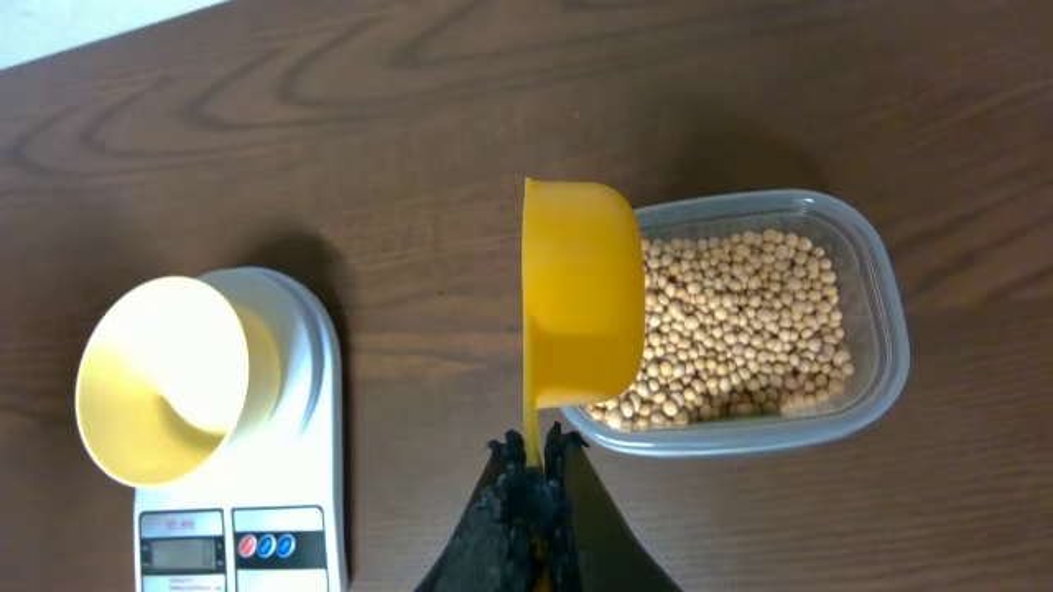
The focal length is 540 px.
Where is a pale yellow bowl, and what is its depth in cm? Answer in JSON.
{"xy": [181, 372], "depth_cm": 34.6}
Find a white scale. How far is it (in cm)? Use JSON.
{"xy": [239, 528], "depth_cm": 34.0}
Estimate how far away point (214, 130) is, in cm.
44.1
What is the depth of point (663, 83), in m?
0.358
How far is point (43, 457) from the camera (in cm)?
41.4
